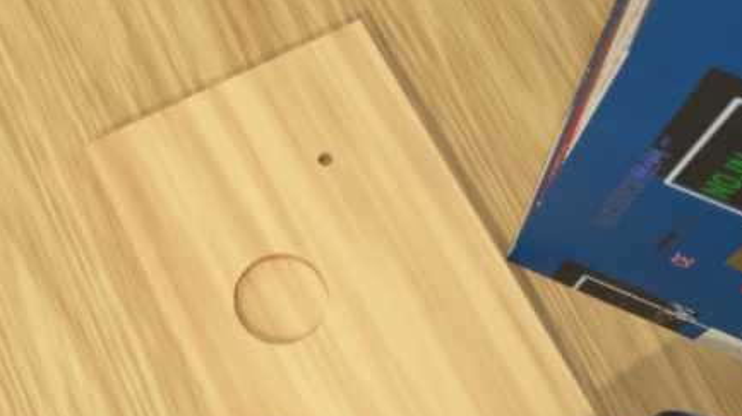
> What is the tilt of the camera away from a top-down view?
21 degrees
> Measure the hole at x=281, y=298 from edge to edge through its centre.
1 inch
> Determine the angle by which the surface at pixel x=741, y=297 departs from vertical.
0 degrees
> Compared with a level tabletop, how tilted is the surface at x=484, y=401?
0 degrees
